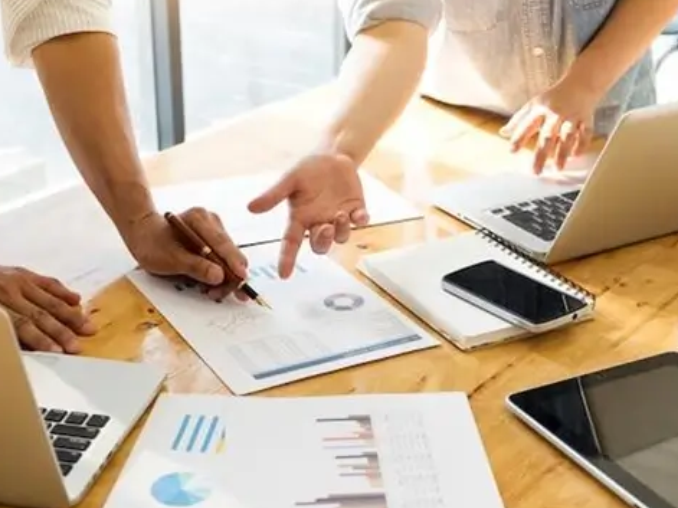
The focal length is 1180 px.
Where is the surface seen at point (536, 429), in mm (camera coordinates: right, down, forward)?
(158, 141, 948)

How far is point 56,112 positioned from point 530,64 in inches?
27.2

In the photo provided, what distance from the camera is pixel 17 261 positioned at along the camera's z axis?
125 centimetres

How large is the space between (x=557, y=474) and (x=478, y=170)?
27.3 inches

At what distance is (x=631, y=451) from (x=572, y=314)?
0.23 metres

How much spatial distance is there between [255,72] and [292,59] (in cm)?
15

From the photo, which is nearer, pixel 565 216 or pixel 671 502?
pixel 671 502

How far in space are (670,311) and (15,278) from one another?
2.08 feet

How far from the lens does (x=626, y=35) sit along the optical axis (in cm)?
165

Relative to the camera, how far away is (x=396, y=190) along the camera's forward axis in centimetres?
147

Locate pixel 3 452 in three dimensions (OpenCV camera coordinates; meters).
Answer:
(-0.23, 0.14, 0.82)

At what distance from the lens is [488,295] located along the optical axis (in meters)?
1.14

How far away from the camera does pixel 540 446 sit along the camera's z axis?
0.93 metres

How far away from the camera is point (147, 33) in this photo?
267 centimetres

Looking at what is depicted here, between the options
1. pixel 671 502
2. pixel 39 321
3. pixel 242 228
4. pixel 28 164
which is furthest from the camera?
pixel 28 164

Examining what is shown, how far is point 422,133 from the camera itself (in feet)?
5.50

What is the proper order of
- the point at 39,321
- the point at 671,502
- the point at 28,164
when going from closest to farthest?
the point at 671,502 → the point at 39,321 → the point at 28,164

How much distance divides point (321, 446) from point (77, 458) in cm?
19

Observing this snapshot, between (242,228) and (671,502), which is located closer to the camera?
(671,502)

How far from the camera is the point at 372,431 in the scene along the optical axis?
94cm

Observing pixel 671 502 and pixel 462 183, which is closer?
pixel 671 502

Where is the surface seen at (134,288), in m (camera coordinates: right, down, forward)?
(-0.21, 0.04, 1.20)

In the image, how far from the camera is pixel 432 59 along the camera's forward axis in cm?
178
